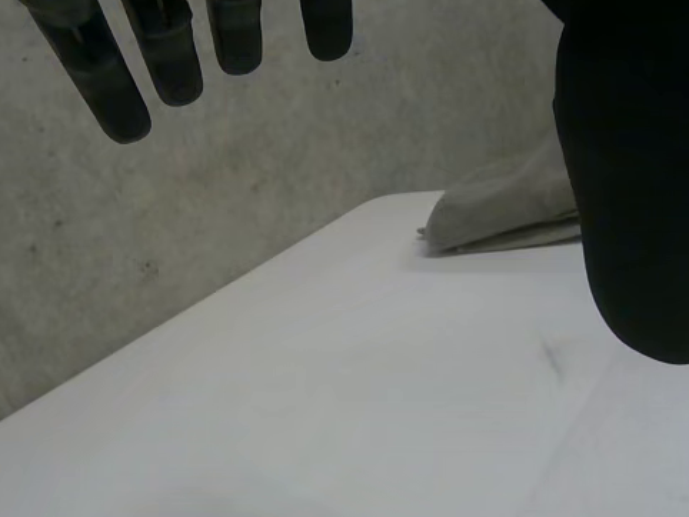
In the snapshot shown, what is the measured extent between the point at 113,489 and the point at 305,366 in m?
0.175

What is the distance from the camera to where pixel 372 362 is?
0.462 meters

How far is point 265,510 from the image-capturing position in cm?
33.5

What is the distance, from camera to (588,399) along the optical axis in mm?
343

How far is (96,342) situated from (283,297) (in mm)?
231

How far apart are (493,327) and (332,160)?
550mm

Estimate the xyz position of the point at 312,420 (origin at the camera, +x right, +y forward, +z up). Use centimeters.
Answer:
(-2.4, 40.8, -11.8)

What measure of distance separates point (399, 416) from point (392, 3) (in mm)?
872

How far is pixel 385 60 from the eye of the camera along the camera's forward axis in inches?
40.36

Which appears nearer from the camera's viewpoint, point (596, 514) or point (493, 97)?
point (596, 514)

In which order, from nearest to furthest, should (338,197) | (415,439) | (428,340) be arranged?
(415,439) < (428,340) < (338,197)

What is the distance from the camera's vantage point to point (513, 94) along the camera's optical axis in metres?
1.358

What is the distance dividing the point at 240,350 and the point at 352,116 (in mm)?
541

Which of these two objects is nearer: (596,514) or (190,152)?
(596,514)

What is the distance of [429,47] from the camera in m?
1.117

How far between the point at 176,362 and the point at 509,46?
112.7 cm

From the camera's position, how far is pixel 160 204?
0.723m

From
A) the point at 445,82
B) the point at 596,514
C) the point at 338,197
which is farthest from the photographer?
the point at 445,82

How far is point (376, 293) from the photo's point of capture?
590 millimetres

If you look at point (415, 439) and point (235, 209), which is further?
point (235, 209)

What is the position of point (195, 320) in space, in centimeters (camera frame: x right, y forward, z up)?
(-18.6, 69.6, -7.7)

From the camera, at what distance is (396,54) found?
1.047 metres

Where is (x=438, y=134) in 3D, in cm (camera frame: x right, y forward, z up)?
(19.0, 114.5, 25.2)
